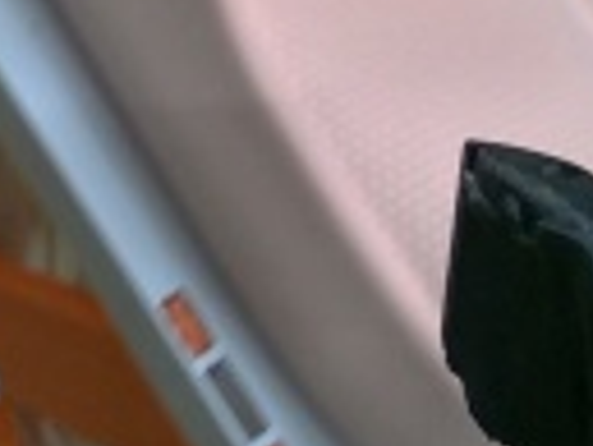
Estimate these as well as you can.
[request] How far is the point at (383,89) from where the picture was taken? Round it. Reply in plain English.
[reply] The point at (383,89) sits 18cm from the camera.
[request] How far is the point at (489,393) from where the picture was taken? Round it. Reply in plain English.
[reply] The point at (489,393) sits 10cm from the camera.
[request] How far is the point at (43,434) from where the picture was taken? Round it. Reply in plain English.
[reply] The point at (43,434) sits 25cm from the camera.
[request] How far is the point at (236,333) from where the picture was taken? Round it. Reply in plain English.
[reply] The point at (236,333) sits 15cm from the camera.
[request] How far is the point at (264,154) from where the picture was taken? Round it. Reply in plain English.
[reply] The point at (264,154) sits 14cm from the camera.
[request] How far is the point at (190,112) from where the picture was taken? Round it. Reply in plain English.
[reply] The point at (190,112) sits 15cm from the camera.
